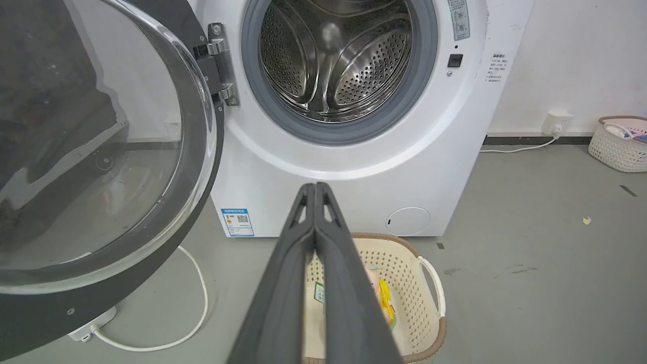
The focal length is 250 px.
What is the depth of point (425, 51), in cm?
41.6
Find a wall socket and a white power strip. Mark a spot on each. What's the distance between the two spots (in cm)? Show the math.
Wall socket: pixel (558, 120), depth ≈ 99.8 cm
White power strip: pixel (84, 337), depth ≈ 51.1 cm
Difference in the image plane ≈ 164.4 cm
Depth difference = 99.8 − 51.1 = 48.7 cm
Distance = √(difference in the image plane² + depth difference²) = √(164.4² + 48.7²) = 171.5 cm
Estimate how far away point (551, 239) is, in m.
0.693
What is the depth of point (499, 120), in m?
1.043
